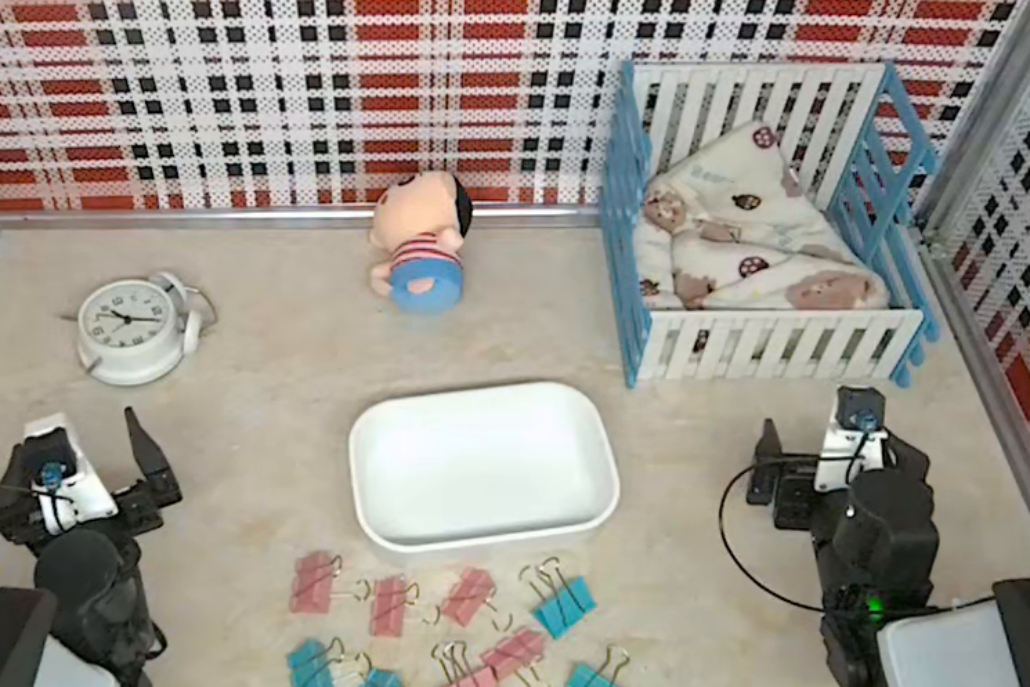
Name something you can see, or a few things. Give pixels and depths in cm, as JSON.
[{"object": "pink baby doll toy", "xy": [422, 217], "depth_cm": 113.1}, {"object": "white alarm clock", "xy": [133, 332], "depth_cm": 107.3}, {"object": "printed crib blanket", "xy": [734, 224], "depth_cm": 119.1}]
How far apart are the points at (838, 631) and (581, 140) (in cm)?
67.1
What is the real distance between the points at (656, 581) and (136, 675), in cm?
48.0
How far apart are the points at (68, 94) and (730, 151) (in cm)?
75.8
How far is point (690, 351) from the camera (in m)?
1.047
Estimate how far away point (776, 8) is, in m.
1.076
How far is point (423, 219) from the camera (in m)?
1.128
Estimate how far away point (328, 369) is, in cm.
111.0
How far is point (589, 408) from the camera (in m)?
0.988
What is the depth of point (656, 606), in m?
0.928
